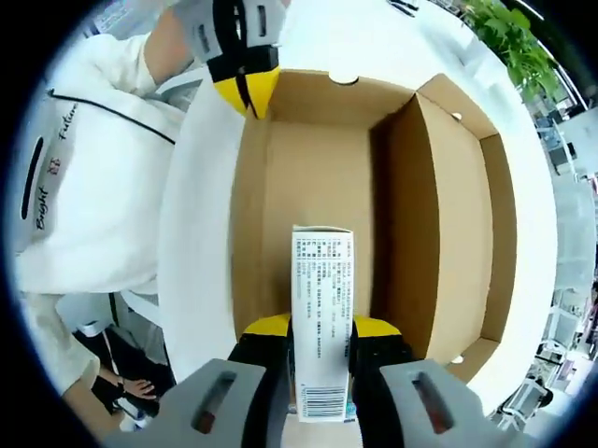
| the open shoe box at pixel column 438, row 177 behind the small white pack at pixel column 322, row 317 (depth) (inches) | 2 |
| distance camera to the point at column 326, row 180 (inches) | 9 |
| estimated 3D distance, the small white pack at pixel column 322, row 317 to the open shoe box at pixel column 438, row 177 (inches) | 6 |
| the point at column 160, row 164-the point at column 446, row 245 closer to camera | point at column 446, row 245 |
| the point at column 358, row 82 camera range (inches) | 6 |
| the point at column 406, row 291 vs the point at column 288, row 74 farther | point at column 406, row 291 |
| the point at column 175, row 206 camera depth (inches) | 8 |
| the point at column 358, row 82 / the point at column 446, row 245 distance (inches) | 6 |
